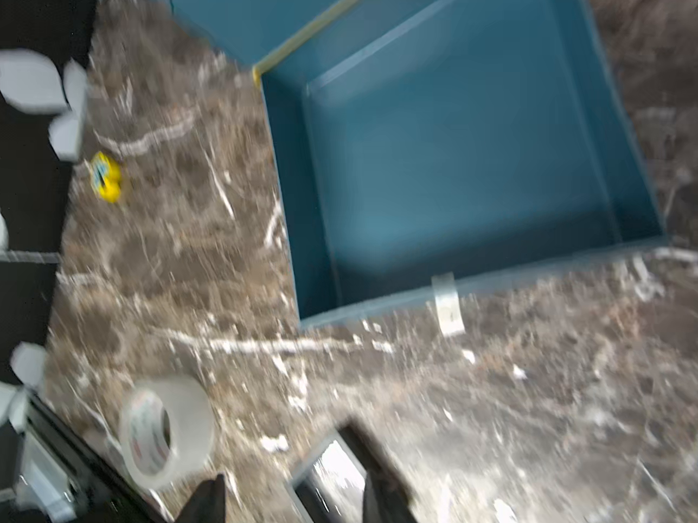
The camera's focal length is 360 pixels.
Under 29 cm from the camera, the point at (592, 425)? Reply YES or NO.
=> YES
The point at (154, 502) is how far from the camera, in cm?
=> 37
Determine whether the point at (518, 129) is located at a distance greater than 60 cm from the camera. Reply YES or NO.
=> NO
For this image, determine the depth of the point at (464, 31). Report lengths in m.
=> 0.28
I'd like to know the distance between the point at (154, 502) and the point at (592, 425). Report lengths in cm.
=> 42
